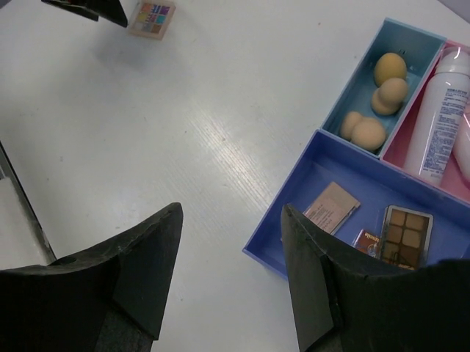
The gap between the jaw tips and the divided tray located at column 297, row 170 is about 9 inches.
The off-center distance of the white bottle from the gripper centerline is 9 inches right.
The approach depth from the fingertips to the white bottle is about 7 inches.
The separation between the fingertips and the pinkish palette located at column 332, row 207 measures 10 inches.
The brown-gold palette located at column 406, row 235 lies roughly 11 inches from the fingertips.
